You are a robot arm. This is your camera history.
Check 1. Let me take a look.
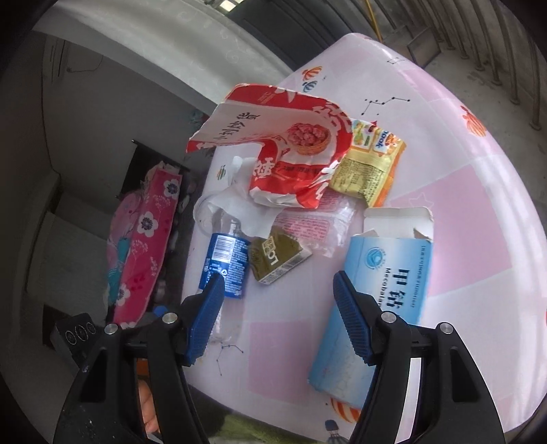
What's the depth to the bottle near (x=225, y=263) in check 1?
24.3 centimetres
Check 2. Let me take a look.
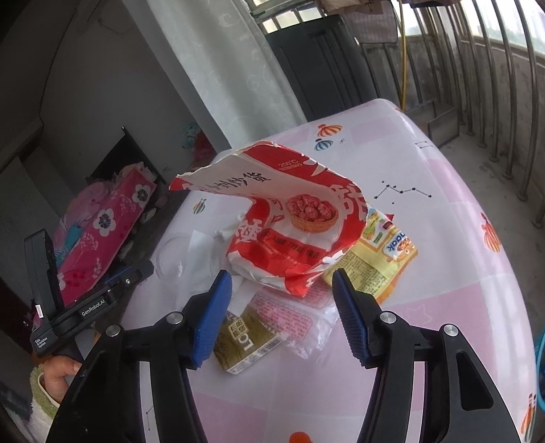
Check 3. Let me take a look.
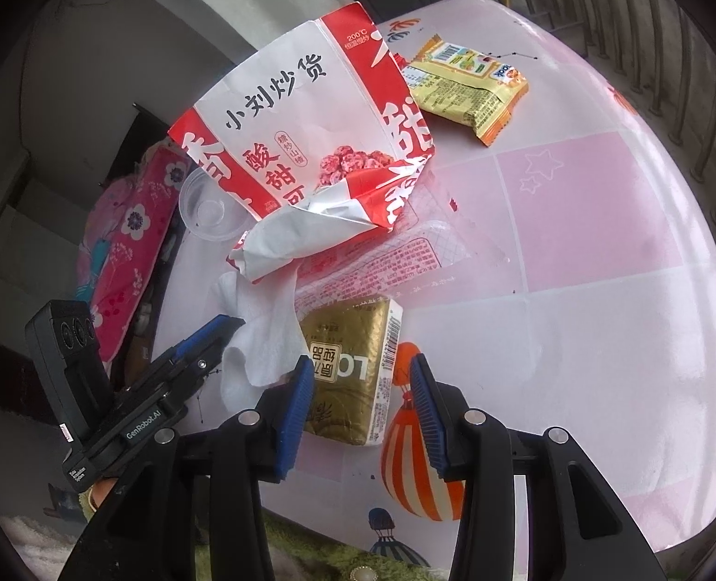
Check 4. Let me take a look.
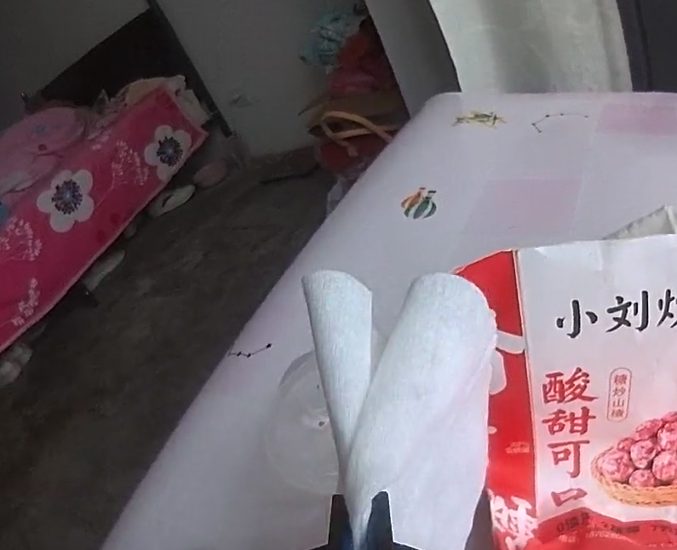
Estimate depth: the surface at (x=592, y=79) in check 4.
78.6 centimetres
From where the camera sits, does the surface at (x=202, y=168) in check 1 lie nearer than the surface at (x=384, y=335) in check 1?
No
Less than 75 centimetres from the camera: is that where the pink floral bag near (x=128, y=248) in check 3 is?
No
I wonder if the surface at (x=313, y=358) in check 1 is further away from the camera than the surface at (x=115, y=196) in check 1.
No
